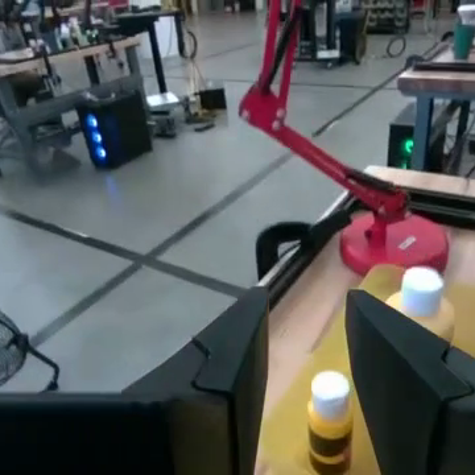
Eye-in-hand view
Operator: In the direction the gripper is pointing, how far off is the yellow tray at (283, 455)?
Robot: about 5.7 in
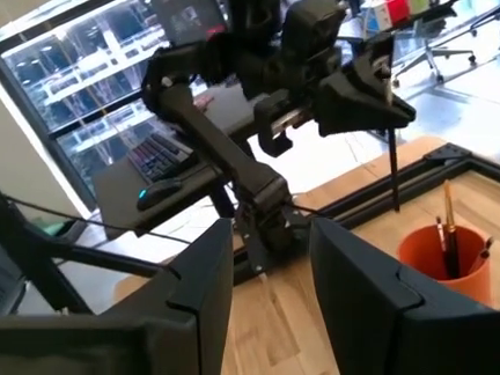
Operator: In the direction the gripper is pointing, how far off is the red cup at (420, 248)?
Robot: about 10.5 in
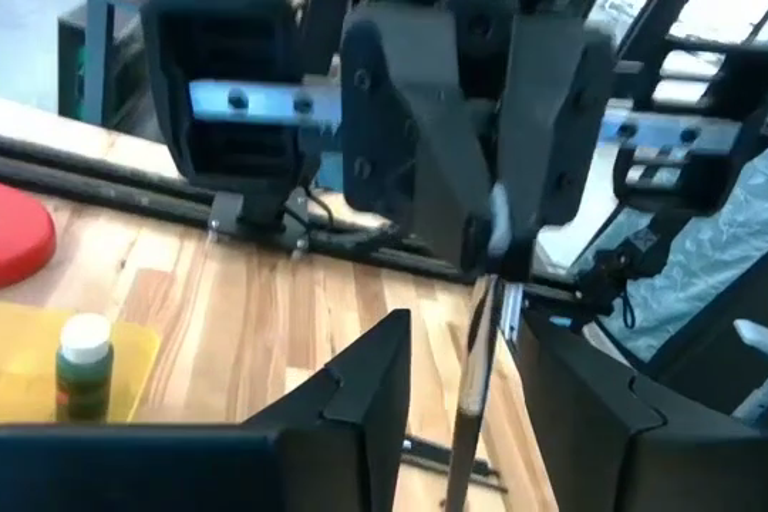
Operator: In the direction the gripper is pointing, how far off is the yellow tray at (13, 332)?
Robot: about 8.4 in
